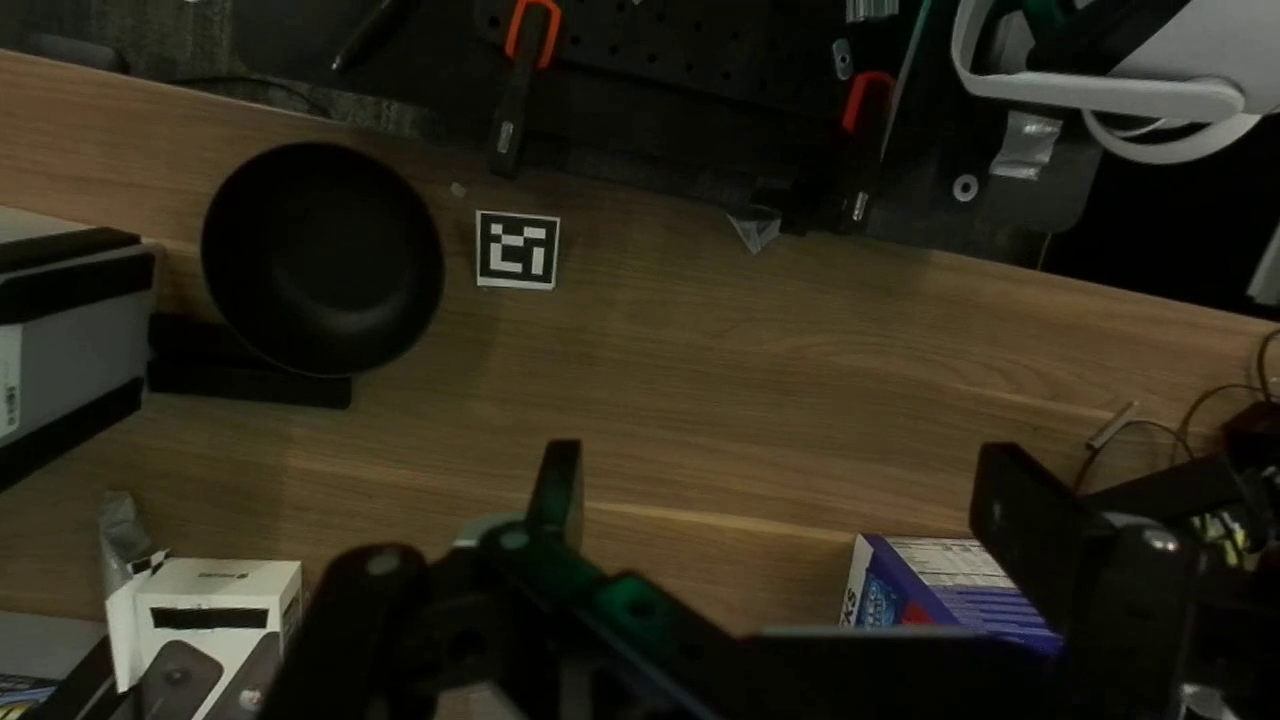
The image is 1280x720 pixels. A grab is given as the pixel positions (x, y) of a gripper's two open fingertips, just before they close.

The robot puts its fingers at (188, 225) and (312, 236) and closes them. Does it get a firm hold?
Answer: Yes

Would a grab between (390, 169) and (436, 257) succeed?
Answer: No

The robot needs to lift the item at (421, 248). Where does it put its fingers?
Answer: [[274, 137], [319, 224]]

